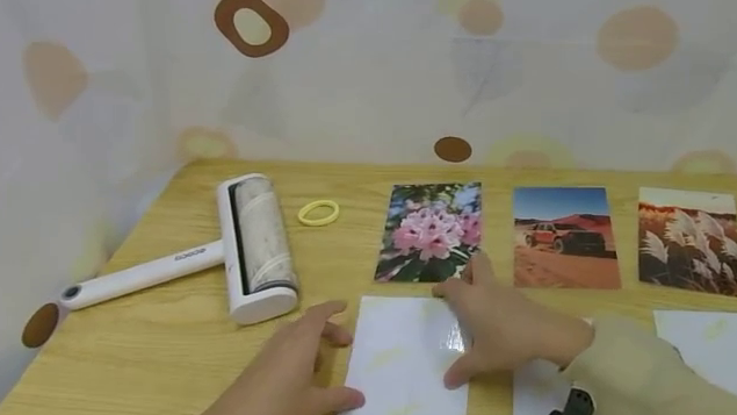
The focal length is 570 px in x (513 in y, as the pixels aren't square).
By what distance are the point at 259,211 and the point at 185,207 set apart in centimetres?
12.7

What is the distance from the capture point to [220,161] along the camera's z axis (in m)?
0.747

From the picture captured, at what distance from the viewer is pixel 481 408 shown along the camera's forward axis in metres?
0.460

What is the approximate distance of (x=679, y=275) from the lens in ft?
1.666

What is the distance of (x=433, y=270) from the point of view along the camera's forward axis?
1.860 feet

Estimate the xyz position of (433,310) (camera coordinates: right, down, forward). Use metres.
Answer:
(0.058, 0.101, 0.517)

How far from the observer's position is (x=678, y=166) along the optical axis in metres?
0.585

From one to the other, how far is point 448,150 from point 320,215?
165 millimetres

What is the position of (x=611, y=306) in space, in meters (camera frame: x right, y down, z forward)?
(0.217, 0.100, 0.493)

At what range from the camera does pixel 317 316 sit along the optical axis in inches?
18.79

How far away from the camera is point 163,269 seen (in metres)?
0.604

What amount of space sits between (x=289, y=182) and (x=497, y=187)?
0.788 ft

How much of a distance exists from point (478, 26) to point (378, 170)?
233 millimetres

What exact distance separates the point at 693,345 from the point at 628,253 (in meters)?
0.117

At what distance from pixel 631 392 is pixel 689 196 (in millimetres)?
316

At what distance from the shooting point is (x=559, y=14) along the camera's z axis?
49.8 centimetres

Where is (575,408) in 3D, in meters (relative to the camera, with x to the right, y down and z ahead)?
(0.139, 0.151, 0.380)

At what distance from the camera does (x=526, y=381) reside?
1.532 ft
